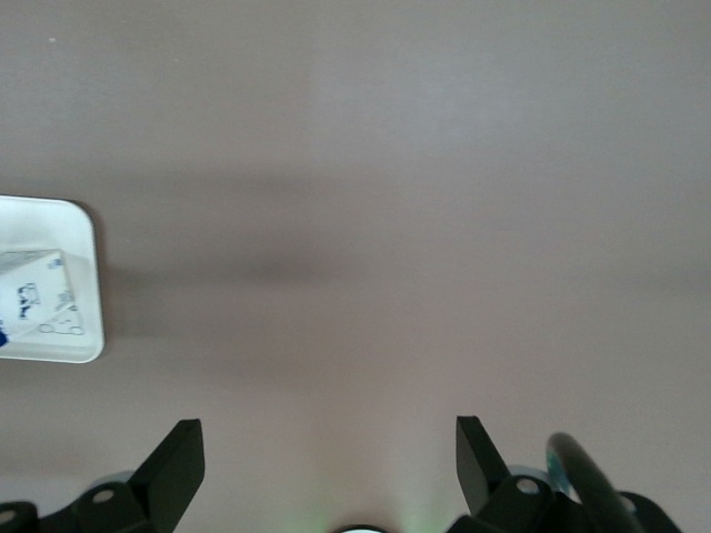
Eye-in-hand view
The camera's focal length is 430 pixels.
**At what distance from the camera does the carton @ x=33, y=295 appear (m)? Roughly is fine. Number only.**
0.48

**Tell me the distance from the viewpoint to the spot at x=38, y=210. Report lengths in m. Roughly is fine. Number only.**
0.52

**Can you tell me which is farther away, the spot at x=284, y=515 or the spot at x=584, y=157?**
spot at x=284, y=515

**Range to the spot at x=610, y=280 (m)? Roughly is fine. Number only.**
0.55

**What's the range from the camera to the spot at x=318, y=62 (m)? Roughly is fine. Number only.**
0.47

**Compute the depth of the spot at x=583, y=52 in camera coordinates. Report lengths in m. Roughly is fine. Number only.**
0.47

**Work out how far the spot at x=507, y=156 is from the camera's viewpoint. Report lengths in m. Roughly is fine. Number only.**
0.50

